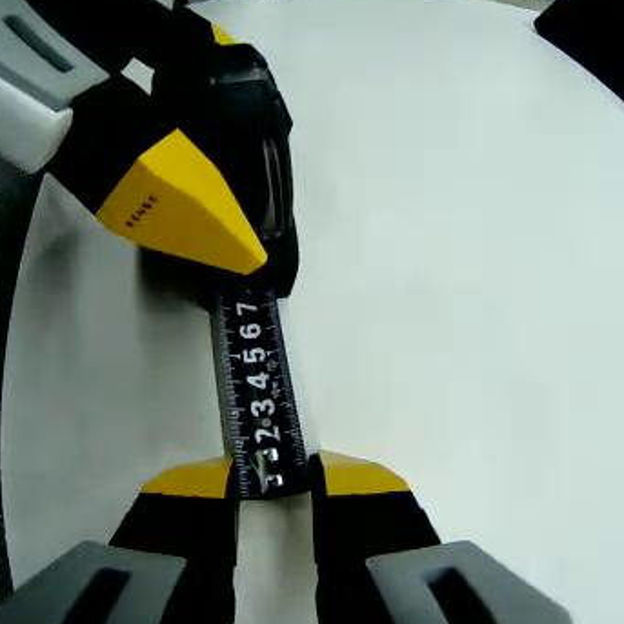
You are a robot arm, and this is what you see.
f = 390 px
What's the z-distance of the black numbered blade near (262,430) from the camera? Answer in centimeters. 11.8 cm.
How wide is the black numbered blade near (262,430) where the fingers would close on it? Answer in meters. 0.024 m.
